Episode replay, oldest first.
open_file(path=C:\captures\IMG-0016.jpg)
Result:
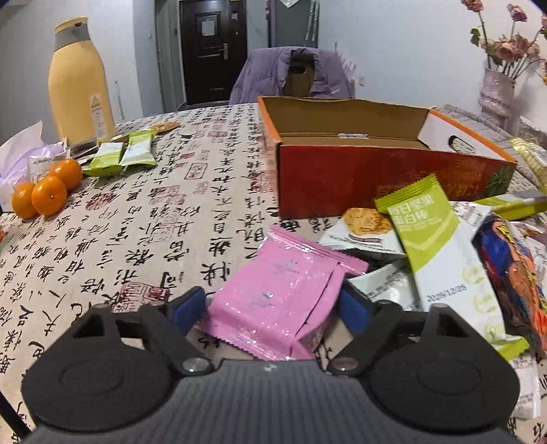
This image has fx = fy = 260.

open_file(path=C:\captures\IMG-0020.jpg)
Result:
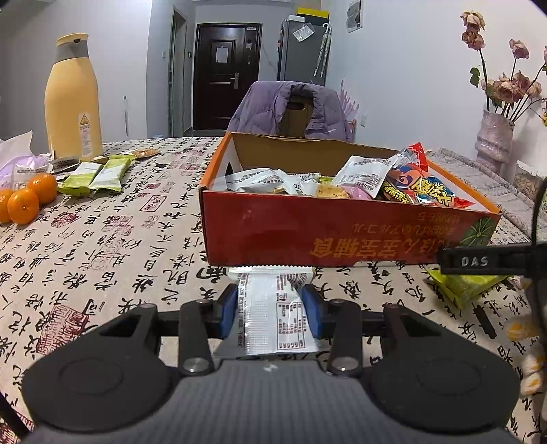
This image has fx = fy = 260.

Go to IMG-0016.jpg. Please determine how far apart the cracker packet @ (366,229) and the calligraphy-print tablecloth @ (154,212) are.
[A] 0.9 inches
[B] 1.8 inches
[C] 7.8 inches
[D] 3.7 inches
C
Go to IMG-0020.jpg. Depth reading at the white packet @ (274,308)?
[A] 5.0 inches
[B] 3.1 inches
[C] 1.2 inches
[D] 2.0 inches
A
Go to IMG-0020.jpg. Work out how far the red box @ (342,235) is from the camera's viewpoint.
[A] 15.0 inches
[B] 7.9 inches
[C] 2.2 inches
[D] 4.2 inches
B
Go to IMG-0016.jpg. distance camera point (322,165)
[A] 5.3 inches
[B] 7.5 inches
B
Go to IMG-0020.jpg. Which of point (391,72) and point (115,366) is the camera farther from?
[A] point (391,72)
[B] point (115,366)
A
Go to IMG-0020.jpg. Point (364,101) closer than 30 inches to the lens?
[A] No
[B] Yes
A
